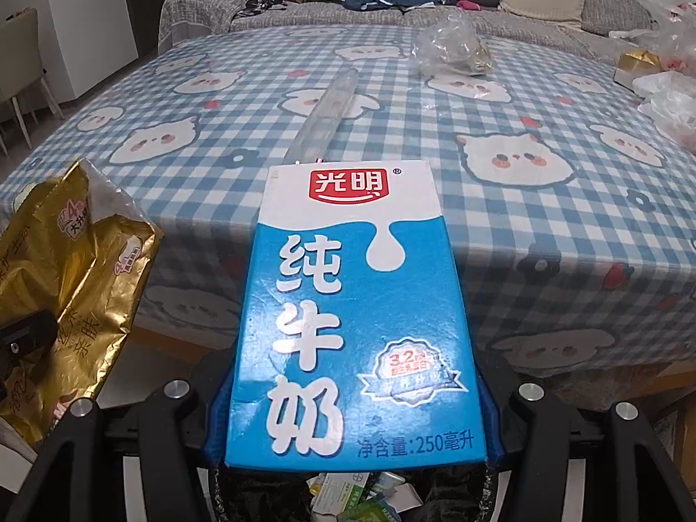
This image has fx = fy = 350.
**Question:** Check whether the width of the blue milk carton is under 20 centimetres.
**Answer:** yes

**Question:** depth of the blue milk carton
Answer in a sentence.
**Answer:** That's 8.2 centimetres.

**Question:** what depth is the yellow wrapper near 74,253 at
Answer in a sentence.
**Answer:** That's 15.4 centimetres.

